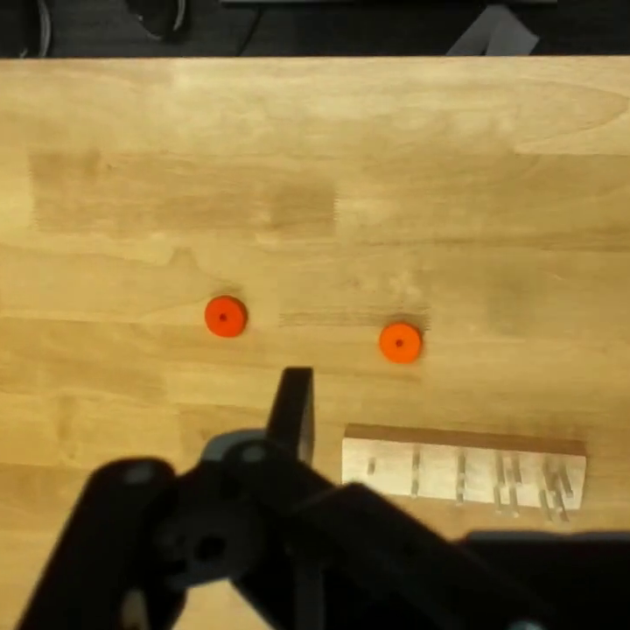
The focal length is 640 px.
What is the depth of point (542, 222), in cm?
52.1
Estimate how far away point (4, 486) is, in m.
0.654
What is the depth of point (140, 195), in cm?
55.5
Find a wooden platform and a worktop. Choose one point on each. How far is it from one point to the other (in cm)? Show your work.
Wooden platform: at (439, 469), depth ≈ 58.0 cm
Worktop: at (545, 192), depth ≈ 51.4 cm
Gap in the image plane ≈ 25.0 cm
Depth gap = 58.0 − 51.4 = 6.6 cm
Total distance = √(gap in the image plane² + depth gap²) = √(25.0² + 6.6²) = 25.9 cm
